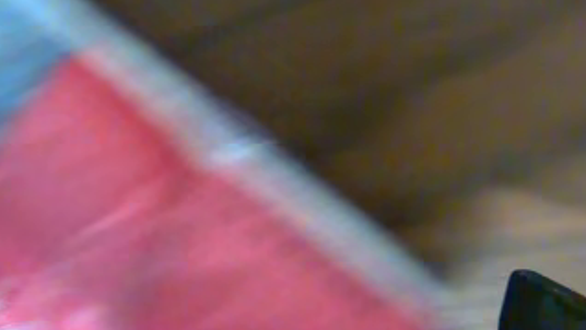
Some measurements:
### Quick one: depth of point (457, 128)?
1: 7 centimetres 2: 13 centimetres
2

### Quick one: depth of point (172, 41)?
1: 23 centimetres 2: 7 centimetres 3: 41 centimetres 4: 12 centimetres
4

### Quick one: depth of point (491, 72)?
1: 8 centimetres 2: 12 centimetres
2

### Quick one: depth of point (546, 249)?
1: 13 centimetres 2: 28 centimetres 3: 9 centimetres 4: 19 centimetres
1

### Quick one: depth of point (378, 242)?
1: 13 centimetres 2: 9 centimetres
1

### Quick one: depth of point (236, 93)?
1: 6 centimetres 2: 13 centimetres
2

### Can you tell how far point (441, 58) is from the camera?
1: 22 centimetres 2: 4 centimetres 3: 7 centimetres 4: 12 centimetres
4

